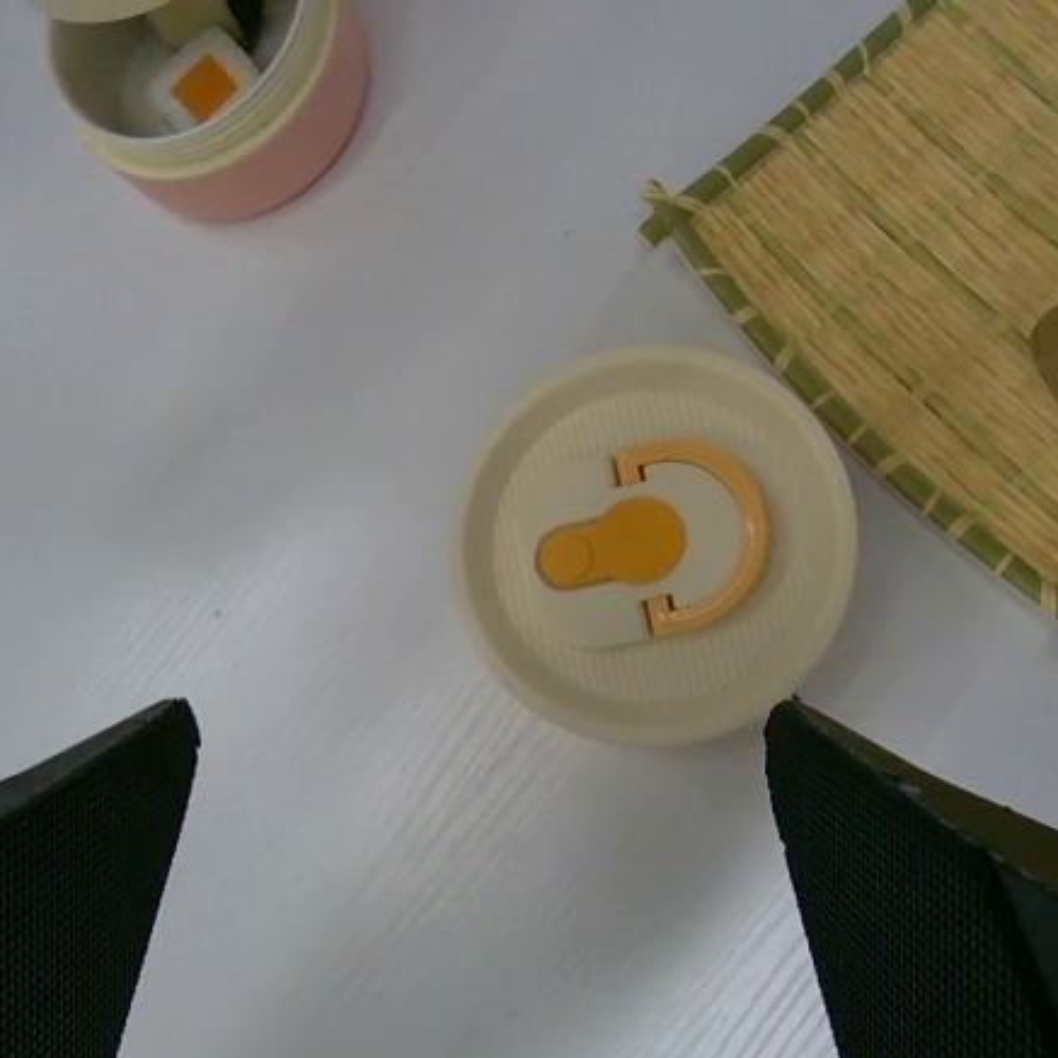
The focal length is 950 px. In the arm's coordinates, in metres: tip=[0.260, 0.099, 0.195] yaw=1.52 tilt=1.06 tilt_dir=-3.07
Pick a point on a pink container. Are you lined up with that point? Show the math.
Pink container: at (221, 170)
Where the gripper would land if lowered vertically: (572, 735)
Gap right in the image ≈ -0.131 m
Gap up in the image ≈ 0.207 m
Image right, in the arm's axes = (cos(yaw), sin(yaw)) = (cos(1.52), sin(1.52)) = (0.051, 0.999)
Image up, in the arm's axes = (-sin(yaw), cos(yaw)) = (-0.999, 0.051)
Move = gap right × image right + gap up × image up = -0.131 × (0.051, 0.999) + 0.207 × (-0.999, 0.051) = (-0.213, -0.120) m
Target = tip + move = (0.260, 0.099) + (-0.213, -0.120) = (0.047, -0.021) m
Length of the move = √((-0.213)² + (-0.120)²) = 0.244 m
Lined up (within 0.02 m)? 0.244 ≥ 0.02, so no
